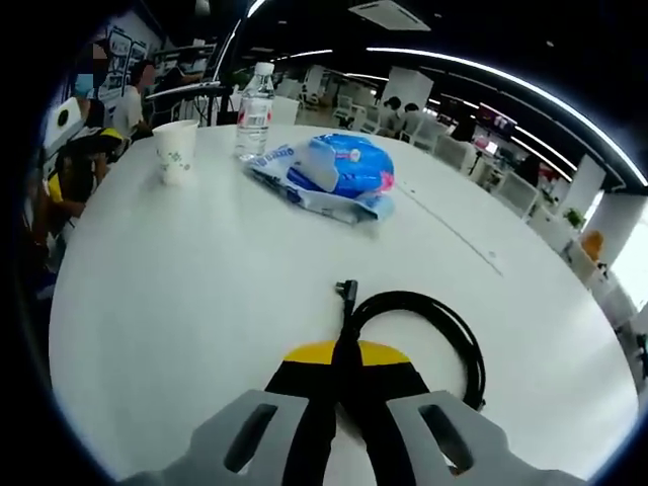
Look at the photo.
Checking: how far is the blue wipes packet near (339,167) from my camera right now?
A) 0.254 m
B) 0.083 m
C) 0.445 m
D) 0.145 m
A) 0.254 m
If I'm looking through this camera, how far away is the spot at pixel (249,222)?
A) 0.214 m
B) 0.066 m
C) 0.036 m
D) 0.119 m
A) 0.214 m
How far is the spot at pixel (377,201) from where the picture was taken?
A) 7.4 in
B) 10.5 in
B) 10.5 in
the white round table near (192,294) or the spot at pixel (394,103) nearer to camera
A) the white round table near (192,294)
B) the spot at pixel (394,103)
A) the white round table near (192,294)
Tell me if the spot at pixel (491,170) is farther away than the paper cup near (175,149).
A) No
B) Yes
B) Yes
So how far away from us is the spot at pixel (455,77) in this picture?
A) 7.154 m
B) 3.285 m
B) 3.285 m
